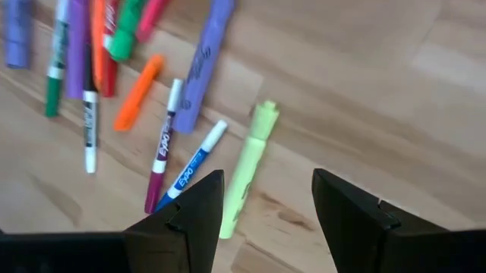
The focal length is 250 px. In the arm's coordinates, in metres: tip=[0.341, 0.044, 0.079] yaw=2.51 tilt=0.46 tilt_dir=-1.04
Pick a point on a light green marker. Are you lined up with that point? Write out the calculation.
Light green marker: pixel (247, 167)
Spot straight below the gripper: (308, 141)
Error right in the image: about -0.043 m
Error up in the image: about -0.022 m
Image right, in the arm's axes = (cos(yaw), sin(yaw)) = (cos(2.51), sin(2.51)) = (-0.807, 0.590)
Image up, in the arm's axes = (-sin(yaw), cos(yaw)) = (-0.590, -0.807)
Move = error right * image right + error up * image up = -0.043 * (-0.807, 0.590) + (-0.022) * (-0.590, -0.807) = (0.048, -0.008) m
New position = tip + move = (0.341, 0.044) + (0.048, -0.008) = (0.389, 0.036) m
Length of the move = sqrt(0.048^2 + (-0.008)^2) = 0.049 m
Lined up (within 0.02 m)? 0.049 >= 0.02, so no
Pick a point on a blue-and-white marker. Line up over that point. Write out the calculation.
Blue-and-white marker: pixel (191, 168)
Spot straight below the gripper: (308, 141)
Error right in the image: about -0.099 m
Error up in the image: about -0.030 m
Image right, in the arm's axes = (cos(yaw), sin(yaw)) = (cos(2.51), sin(2.51)) = (-0.807, 0.590)
Image up, in the arm's axes = (-sin(yaw), cos(yaw)) = (-0.590, -0.807)
Move = error right * image right + error up * image up = -0.099 * (-0.807, 0.590) + (-0.030) * (-0.590, -0.807) = (0.098, -0.034) m
New position = tip + move = (0.341, 0.044) + (0.098, -0.034) = (0.439, 0.010) m
Length of the move = sqrt(0.098^2 + (-0.034)^2) = 0.104 m
Lined up before the move (within 0.02 m)? 0.104 >= 0.02, so no
